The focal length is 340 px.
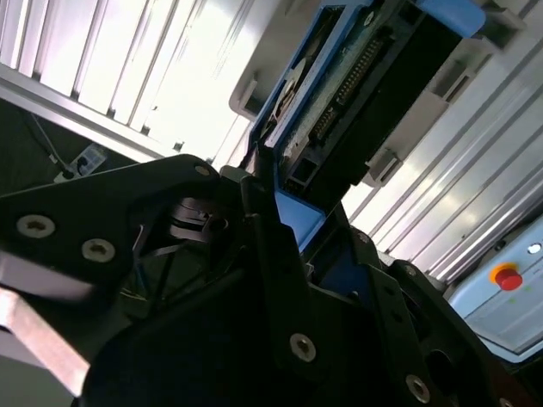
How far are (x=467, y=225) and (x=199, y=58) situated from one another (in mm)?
405

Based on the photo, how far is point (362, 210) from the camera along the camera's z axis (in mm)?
450

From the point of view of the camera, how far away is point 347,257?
11.6 centimetres

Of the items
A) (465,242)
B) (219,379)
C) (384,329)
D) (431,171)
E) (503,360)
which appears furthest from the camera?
(503,360)

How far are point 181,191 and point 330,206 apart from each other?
55mm

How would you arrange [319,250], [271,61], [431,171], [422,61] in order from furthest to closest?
[431,171] > [271,61] > [319,250] > [422,61]

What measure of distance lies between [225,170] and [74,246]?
0.204 feet

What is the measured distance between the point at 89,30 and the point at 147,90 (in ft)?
0.249

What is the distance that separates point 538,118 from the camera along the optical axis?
0.393m

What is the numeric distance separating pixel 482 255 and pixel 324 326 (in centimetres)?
50.5

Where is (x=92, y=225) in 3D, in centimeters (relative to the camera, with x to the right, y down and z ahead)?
(-3.8, 0.5, 7.1)

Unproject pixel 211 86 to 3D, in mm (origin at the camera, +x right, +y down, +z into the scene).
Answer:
(-64, -125, 364)

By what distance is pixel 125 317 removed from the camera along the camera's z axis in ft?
0.221

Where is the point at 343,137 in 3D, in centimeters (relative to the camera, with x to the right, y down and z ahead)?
(2.4, -2.2, 11.5)

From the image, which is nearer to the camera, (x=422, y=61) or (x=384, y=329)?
(x=384, y=329)

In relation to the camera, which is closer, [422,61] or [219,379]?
[219,379]

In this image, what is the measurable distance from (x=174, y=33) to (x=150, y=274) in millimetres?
1200

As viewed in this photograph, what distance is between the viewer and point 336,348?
7.5 cm

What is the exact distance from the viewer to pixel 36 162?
1.259 metres

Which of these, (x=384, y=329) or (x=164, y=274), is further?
(x=164, y=274)

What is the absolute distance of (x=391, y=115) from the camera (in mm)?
111

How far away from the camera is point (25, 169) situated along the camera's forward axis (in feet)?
4.175

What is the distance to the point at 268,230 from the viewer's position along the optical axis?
3.60 inches
